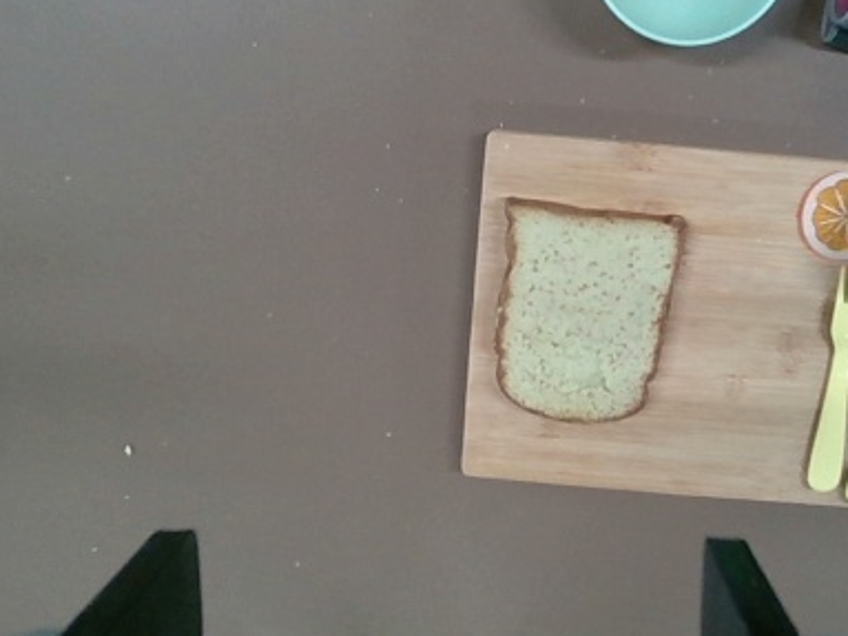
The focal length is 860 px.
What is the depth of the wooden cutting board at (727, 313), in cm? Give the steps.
Physical size ~ 23.8 cm
Opposite edges: (712, 495), (741, 153)
Apparent size = sqrt((741 - 712)**2 + (495 - 153)**2) = 343 px
Distance = focal length * physical size / apparent size = 860 * 23.8 / 343 = 59.7 cm
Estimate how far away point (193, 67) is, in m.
0.559
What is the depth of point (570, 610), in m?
0.630
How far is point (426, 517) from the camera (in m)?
0.618
